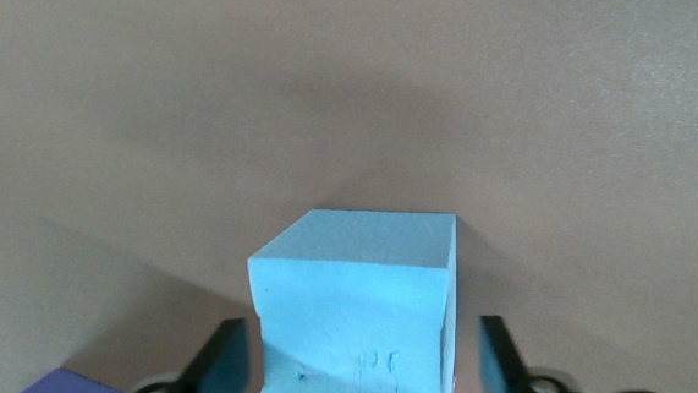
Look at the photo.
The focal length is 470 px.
In the image, which direction should the light blue block at (355, 287) be nudged to increase its distance from the purple block at (61, 385), left or right?
Answer:
right
If you cut the photo vertically between the light blue block at (355, 287) and the purple block at (61, 385), would the purple block at (61, 385) be on the left-hand piece?
Answer:
yes
Adding atmospheric haze in post, where far objects fade toward gray, which of the purple block at (61, 385) or the light blue block at (355, 287) would keep more of its original color?
Answer:
the light blue block
If you slide a card upward over the picture from the bottom, which of the purple block at (61, 385) or the light blue block at (355, 287) disappears later?
Answer:
the light blue block
